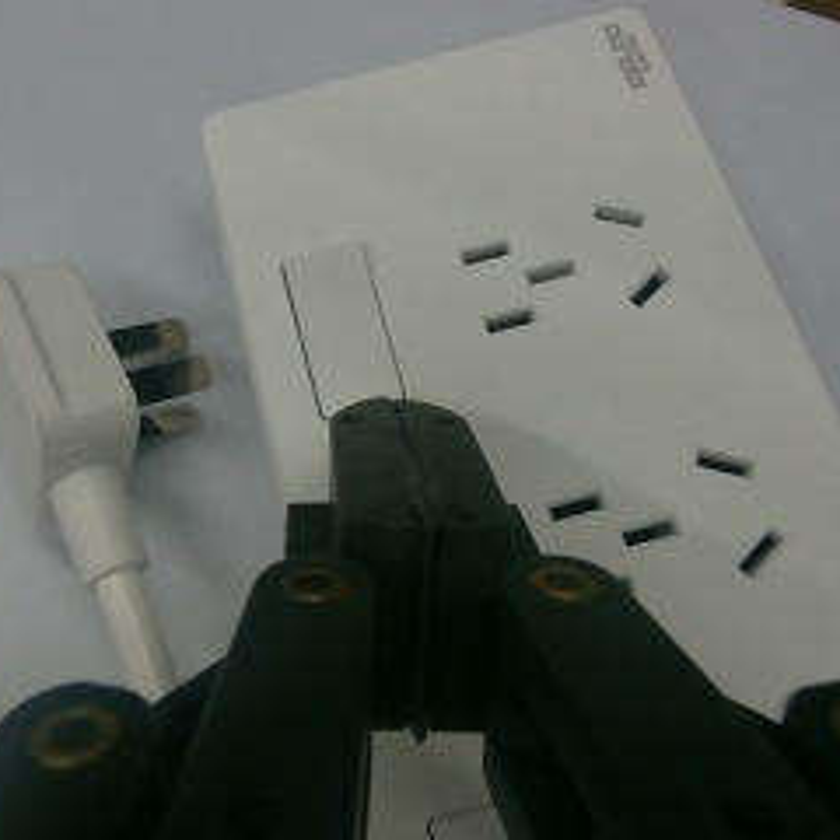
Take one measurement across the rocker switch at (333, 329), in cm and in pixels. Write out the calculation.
Actual size ≈ 1.3 cm
Edges: (302, 339), (383, 315)
Size in pixels = √((383 − 302)² + (339 − 315)²) = 84 px
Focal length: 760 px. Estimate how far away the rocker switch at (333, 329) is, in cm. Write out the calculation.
Distance from the camera = focal length × actual size ÷ size in pixels = 760 × 1.3 ÷ 84 = 11.8 cm
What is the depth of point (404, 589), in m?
0.07
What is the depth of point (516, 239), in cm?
12.4
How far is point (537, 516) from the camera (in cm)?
11.0
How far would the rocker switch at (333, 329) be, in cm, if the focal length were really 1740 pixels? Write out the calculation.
Distance from the camera = focal length × actual size ÷ size in pixels = 1740 × 1.3 ÷ 84 = 26.9 cm
